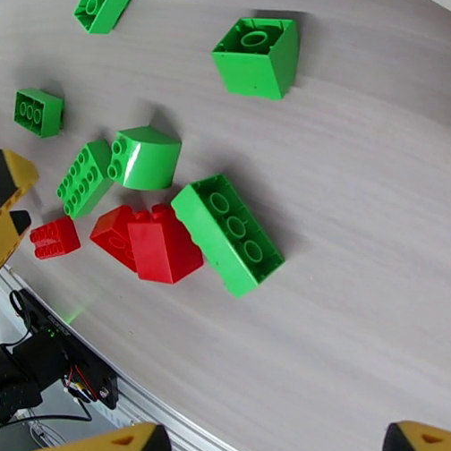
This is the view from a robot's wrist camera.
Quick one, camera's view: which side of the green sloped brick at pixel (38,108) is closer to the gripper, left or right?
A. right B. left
A.
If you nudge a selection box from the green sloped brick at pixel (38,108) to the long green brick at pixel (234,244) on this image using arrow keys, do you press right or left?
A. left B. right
B.
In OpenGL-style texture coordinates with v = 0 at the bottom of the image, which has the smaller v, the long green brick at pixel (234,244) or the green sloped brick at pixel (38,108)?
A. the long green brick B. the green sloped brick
A.
